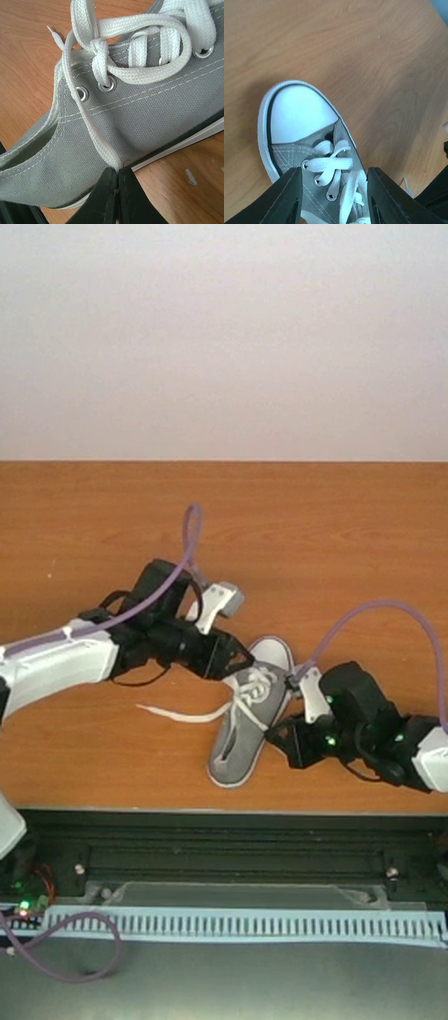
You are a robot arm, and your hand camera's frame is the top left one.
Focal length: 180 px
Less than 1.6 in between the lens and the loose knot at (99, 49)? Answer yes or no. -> no
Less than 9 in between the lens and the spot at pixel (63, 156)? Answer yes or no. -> yes
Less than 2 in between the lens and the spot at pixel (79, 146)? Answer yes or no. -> no
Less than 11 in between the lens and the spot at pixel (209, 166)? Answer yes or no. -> yes
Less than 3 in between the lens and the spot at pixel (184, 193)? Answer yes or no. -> no
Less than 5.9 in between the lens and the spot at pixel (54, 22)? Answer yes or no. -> no
